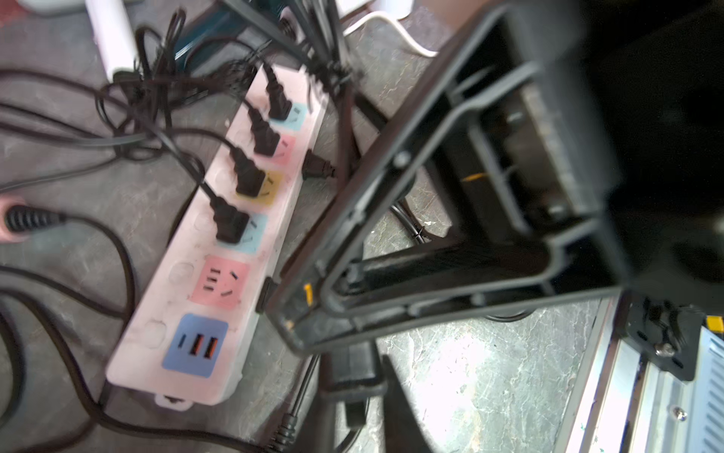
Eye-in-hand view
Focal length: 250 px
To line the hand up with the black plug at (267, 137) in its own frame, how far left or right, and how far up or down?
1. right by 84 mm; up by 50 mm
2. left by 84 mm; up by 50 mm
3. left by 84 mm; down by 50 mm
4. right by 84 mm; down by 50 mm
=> 2. left by 84 mm; up by 50 mm
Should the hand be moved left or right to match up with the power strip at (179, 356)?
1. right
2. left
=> 2. left
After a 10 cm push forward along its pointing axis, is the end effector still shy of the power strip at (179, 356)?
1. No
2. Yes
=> 1. No
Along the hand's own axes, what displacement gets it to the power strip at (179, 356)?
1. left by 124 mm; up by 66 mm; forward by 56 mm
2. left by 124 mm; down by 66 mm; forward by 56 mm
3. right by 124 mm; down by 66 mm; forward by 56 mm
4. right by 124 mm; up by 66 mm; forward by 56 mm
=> 2. left by 124 mm; down by 66 mm; forward by 56 mm
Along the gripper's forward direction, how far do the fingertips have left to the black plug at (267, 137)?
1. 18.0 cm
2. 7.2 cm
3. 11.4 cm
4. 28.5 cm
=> 1. 18.0 cm
